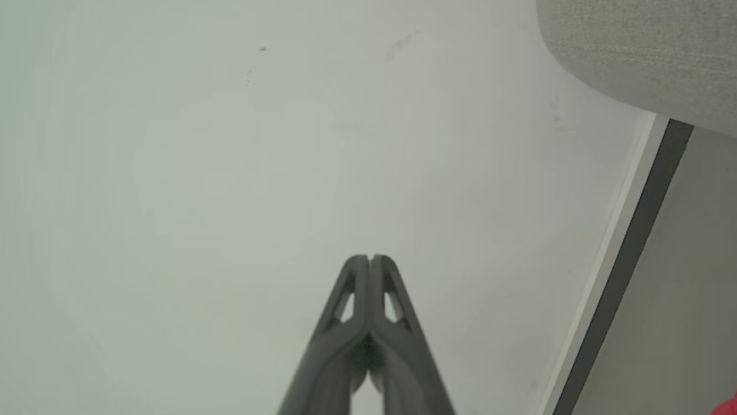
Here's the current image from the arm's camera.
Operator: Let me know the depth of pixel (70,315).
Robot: 25.0 in.
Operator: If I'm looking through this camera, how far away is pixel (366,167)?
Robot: 22.6 in.
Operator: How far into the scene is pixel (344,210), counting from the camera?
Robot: 23.4 in.
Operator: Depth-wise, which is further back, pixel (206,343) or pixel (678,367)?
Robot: Pixel (206,343).
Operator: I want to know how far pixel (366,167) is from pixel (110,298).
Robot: 17.5 in.
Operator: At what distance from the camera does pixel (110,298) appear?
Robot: 24.7 in.
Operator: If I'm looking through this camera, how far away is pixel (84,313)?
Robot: 25.0 in.
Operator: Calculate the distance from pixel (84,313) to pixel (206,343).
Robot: 7.5 in.
